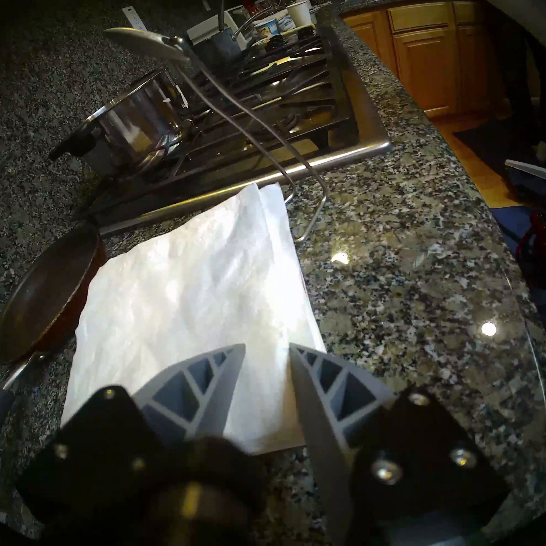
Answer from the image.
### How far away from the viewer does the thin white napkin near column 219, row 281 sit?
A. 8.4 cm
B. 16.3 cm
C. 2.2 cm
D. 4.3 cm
B. 16.3 cm

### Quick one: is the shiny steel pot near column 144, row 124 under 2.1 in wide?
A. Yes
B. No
B. No

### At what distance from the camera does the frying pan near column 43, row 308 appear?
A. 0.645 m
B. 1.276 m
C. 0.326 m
C. 0.326 m

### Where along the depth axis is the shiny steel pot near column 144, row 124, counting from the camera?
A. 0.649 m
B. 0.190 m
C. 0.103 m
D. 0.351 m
D. 0.351 m

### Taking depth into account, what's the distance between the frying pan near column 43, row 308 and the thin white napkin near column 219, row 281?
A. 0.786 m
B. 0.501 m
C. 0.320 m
C. 0.320 m

